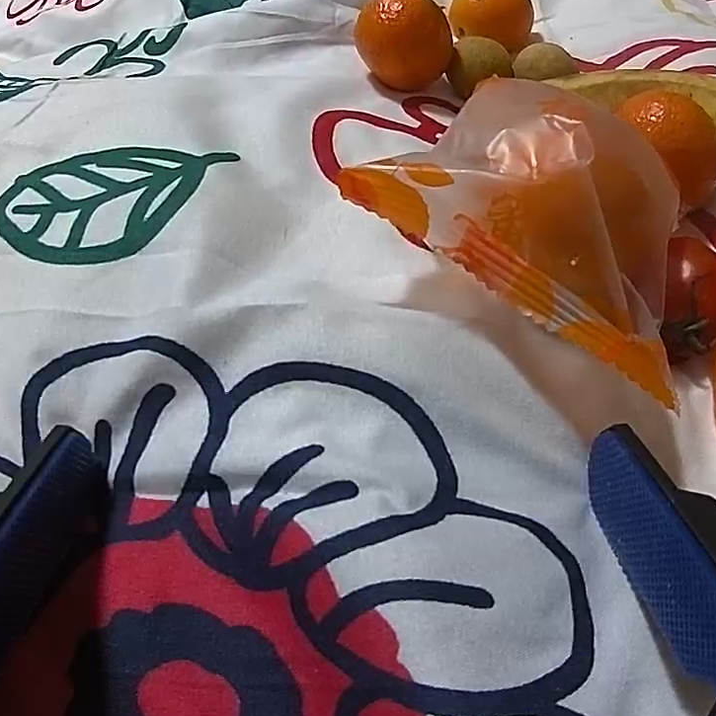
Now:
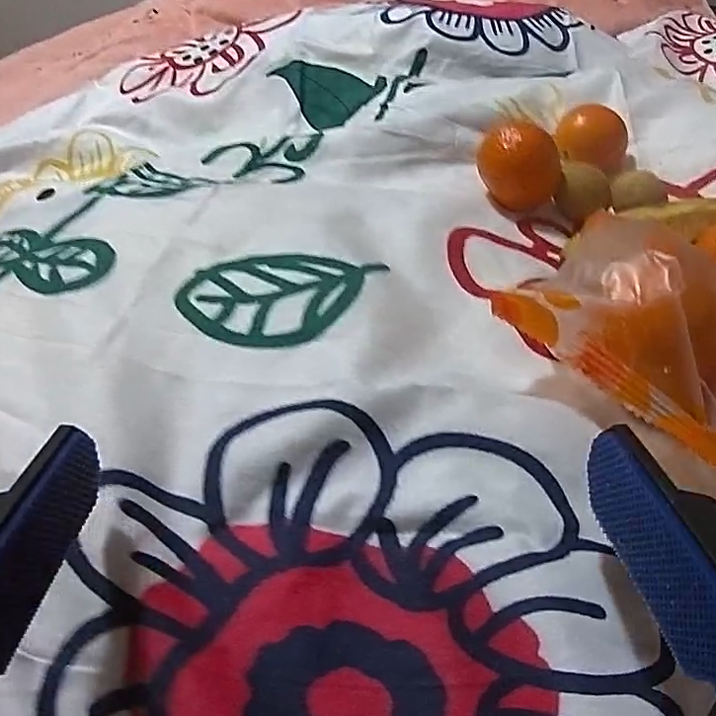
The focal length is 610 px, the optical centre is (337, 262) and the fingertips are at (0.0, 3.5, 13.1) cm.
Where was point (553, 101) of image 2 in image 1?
out of view
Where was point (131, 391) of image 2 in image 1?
out of view
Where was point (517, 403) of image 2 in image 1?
[382, 318]
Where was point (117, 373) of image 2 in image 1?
out of view
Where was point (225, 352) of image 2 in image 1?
[38, 272]
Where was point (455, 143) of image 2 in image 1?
[335, 23]
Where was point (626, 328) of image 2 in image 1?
[518, 208]
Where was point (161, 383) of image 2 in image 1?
out of view
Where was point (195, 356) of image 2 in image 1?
[6, 280]
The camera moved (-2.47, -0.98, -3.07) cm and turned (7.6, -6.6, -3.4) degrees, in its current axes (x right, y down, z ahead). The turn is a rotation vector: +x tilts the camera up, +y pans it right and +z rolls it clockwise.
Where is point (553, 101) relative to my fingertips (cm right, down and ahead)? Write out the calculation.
In image 1: out of view, so can't triangulate
Depth by eye ≈ 33.1 cm
Right of the camera ≈ 12.6 cm
Down from the camera ≈ -9.4 cm
From the fingertips = (right, down, depth) − fingertips = (12.6, -9.4, 33.1) − (0.0, 3.5, 13.1) = (12.6, -12.9, 20.0) cm
Would closing now pinch that exact spot? no
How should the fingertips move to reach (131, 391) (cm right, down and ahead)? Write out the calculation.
In image 1: out of view, so can't triangulate
Depth by eye ≈ 15.4 cm
Right of the camera ≈ -5.5 cm
Down from the camera ≈ 3.4 cm
From the fingertips = (right, down, depth) − fingertips = (-5.5, 3.4, 15.4) − (0.0, 3.5, 13.1) = (-5.5, -0.1, 2.3) cm
Would closing now pinch that exact spot? no
